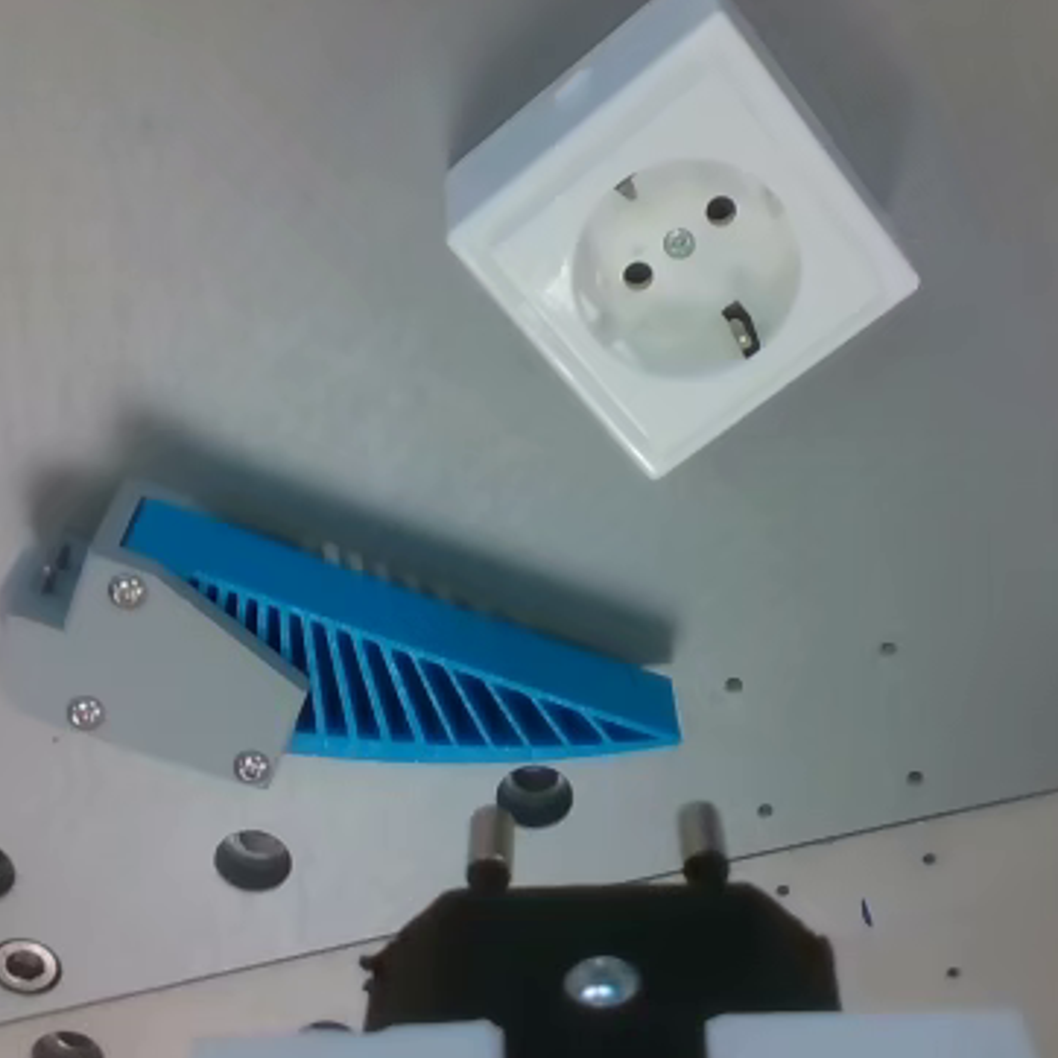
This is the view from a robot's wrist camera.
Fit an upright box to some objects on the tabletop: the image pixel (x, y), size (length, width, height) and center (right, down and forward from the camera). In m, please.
- blue plastic part: [396, 673]; [0.119, 0.034, 0.035]; [-0.029, 0.027, 0.381] m

